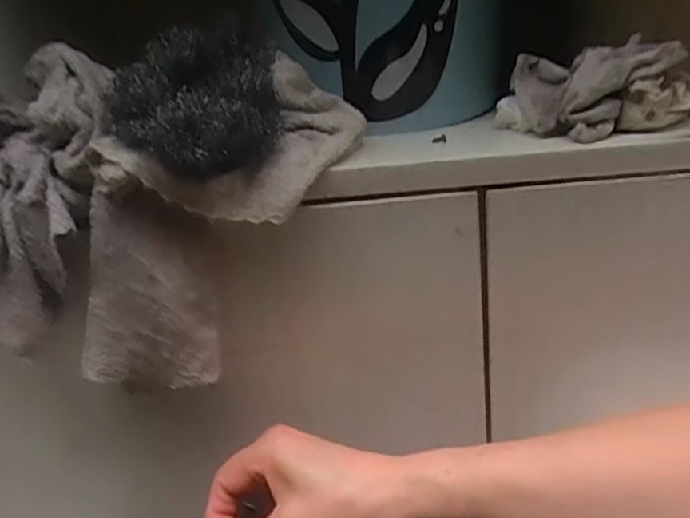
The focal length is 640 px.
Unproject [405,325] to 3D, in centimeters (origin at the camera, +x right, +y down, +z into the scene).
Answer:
(4.2, 4.6, 44.3)

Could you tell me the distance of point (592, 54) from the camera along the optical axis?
39.1 centimetres

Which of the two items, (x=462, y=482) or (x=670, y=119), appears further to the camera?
(x=670, y=119)

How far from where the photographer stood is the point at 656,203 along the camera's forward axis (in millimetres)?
397

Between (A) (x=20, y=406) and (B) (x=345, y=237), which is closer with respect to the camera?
(B) (x=345, y=237)

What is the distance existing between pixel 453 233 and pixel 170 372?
0.209m

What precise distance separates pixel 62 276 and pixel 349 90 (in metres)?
0.229

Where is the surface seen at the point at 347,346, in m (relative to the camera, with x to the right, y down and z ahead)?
(0.002, 0.062, 0.455)

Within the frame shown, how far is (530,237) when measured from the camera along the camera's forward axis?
422 mm

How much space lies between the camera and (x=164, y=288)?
40.8 centimetres

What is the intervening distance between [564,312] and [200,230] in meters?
0.261

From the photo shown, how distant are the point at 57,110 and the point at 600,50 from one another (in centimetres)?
33.2

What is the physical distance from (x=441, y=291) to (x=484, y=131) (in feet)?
0.384

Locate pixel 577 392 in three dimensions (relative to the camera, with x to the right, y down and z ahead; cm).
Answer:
(17.9, 10.3, 49.0)

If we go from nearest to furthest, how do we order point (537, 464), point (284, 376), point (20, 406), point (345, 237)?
point (537, 464), point (345, 237), point (284, 376), point (20, 406)

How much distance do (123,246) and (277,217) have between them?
0.324 ft

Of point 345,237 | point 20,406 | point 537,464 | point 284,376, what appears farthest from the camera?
point 20,406

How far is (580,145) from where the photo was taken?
38.7cm

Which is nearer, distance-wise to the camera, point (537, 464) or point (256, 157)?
point (537, 464)

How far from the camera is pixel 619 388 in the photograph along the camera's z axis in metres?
0.484

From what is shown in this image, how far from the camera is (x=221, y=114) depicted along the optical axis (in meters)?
0.359

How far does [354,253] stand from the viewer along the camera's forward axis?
42.2 cm

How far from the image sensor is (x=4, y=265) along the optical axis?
406 millimetres
